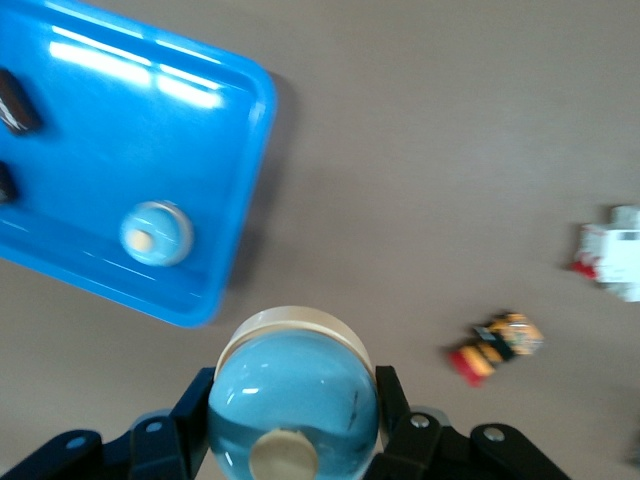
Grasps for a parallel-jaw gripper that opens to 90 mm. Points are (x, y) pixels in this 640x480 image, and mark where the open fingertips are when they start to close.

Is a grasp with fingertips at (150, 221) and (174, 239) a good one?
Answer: No

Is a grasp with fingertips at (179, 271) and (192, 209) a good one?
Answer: No

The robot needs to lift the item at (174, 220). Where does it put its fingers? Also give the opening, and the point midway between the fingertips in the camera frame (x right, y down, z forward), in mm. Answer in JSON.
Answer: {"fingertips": [[146, 193], [177, 272]], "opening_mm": 85, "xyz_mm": [-162, -8, 390]}

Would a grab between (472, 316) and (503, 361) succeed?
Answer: Yes

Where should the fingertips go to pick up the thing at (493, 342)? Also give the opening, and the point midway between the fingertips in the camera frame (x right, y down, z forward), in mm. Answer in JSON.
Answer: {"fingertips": [[448, 361], [524, 308]], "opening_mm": 88, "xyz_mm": [157, 91, 371]}

